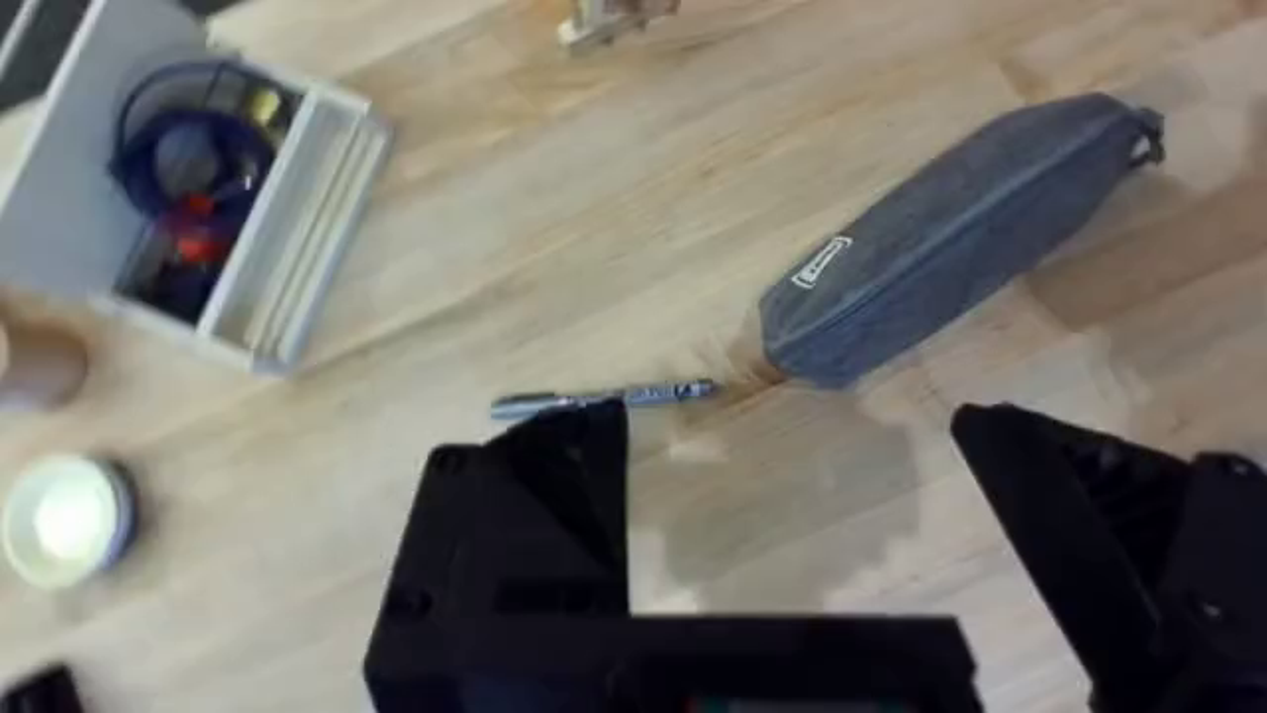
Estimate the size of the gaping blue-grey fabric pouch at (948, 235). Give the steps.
True size ≈ 23.3 cm
Opposite edges: (769, 355), (1138, 109)
Size in the image = √((1138 − 769)² + (355 − 109)²) = 443 px
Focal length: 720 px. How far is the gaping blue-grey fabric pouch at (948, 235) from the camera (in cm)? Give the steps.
Depth = focal length × true size ÷ size in the image = 720 × 23.3 ÷ 443 = 37.9 cm
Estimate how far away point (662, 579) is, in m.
0.45
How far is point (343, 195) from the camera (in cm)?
48.4
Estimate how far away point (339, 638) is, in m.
0.46
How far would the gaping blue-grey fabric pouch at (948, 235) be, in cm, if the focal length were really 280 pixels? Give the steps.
Depth = focal length × true size ÷ size in the image = 280 × 23.3 ÷ 443 = 14.7 cm
